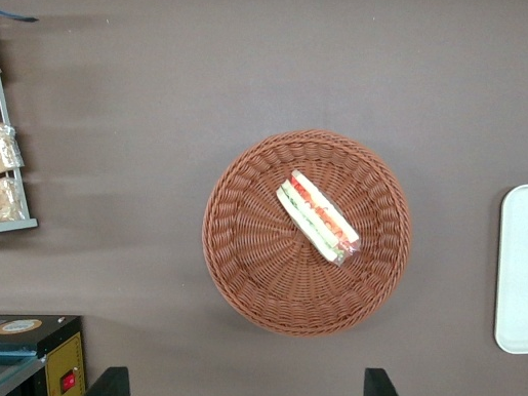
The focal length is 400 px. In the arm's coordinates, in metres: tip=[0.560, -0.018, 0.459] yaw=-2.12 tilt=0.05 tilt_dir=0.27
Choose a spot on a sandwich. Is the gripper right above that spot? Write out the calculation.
Sandwich: pixel (318, 216)
Where the gripper would land: (281, 243)
Gap right in the picture ~ 0.049 m
Gap up in the picture ~ 0.044 m
Picture right, in the arm's axes = (cos(yaw), sin(yaw)) = (cos(-2.12), sin(-2.12)) = (-0.522, -0.853)
Picture up, in the arm's axes = (-sin(yaw), cos(yaw)) = (0.853, -0.522)
Move = gap right * picture right + gap up * picture up = 0.049 * (-0.522, -0.853) + 0.044 * (0.853, -0.522) = (0.012, -0.065) m
New position = tip + move = (0.560, -0.018) + (0.012, -0.065) = (0.572, -0.083) m
Length of the move = sqrt(0.012**2 + (-0.065)**2) = 0.066 m
Lined up (within 0.02 m)? 0.066 >= 0.02, so no
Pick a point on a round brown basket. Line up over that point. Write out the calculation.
Round brown basket: pixel (247, 292)
Where the gripper would land: (281, 243)
Gap right in the picture ~ -0.053 m
Gap up in the picture ~ -0.073 m
Picture right, in the arm's axes = (cos(yaw), sin(yaw)) = (cos(-2.12), sin(-2.12)) = (-0.522, -0.853)
Picture up, in the arm's axes = (-sin(yaw), cos(yaw)) = (0.853, -0.522)
Move = gap right * picture right + gap up * picture up = -0.053 * (-0.522, -0.853) + (-0.073) * (0.853, -0.522) = (-0.035, 0.083) m
New position = tip + move = (0.560, -0.018) + (-0.035, 0.083) = (0.525, 0.065) m
Length of the move = sqrt((-0.035)**2 + 0.083**2) = 0.090 m
Lined up to begin with (within 0.02 m)? 0.090 >= 0.02, so no
